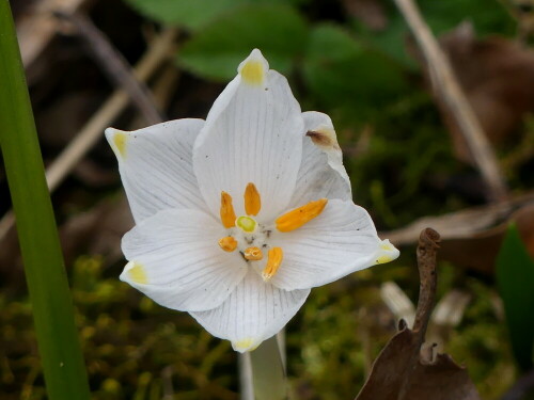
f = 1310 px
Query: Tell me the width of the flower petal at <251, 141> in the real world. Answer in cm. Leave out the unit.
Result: 1.3
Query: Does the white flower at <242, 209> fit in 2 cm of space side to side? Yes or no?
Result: no
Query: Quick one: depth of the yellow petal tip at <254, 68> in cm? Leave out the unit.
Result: 16.8
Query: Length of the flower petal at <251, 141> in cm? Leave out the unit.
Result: 2.1
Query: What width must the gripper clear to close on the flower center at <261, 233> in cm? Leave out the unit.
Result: 1.3
